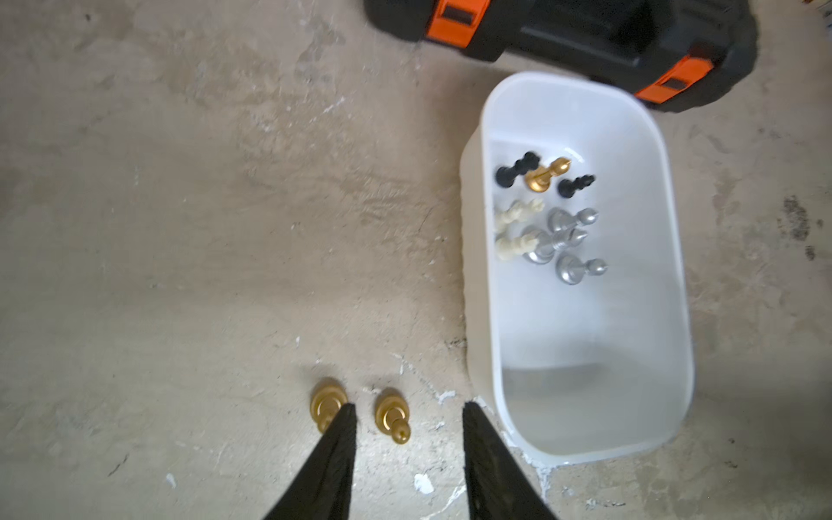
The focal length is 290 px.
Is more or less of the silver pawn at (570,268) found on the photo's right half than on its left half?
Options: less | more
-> more
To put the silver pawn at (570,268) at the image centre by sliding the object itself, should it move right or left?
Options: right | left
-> left
